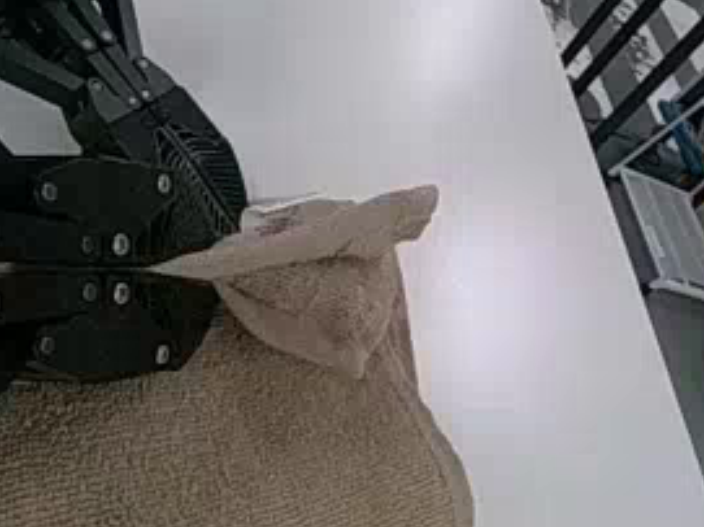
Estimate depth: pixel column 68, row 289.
159 mm.
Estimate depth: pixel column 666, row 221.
2015 mm.
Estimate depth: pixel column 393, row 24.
509 mm.
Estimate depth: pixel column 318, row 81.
423 mm.
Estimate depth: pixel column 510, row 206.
425 mm.
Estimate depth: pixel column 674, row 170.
2362 mm.
